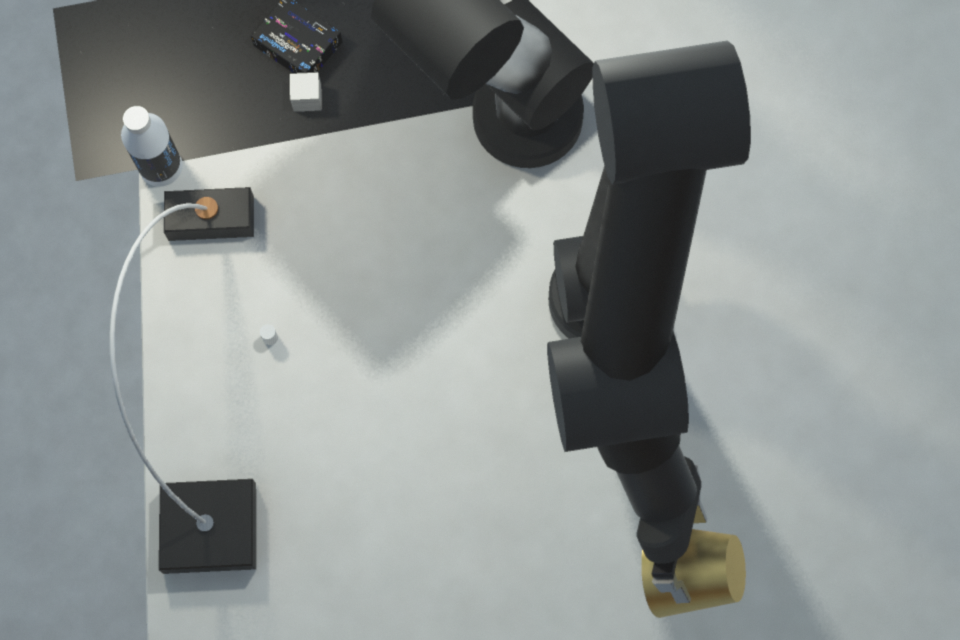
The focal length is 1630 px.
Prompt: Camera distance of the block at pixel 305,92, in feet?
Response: Approx. 6.7 feet.

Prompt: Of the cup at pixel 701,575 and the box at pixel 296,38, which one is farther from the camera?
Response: The box.

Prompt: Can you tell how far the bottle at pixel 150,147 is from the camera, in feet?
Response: Approx. 6.4 feet.

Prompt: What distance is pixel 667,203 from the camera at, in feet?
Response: Approx. 4.2 feet.

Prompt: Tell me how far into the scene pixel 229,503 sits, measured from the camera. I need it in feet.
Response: Approx. 6.2 feet.

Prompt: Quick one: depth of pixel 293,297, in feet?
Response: Approx. 6.5 feet.

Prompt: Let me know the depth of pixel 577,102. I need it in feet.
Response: Approx. 6.7 feet.

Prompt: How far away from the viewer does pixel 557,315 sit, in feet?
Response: Approx. 6.4 feet.

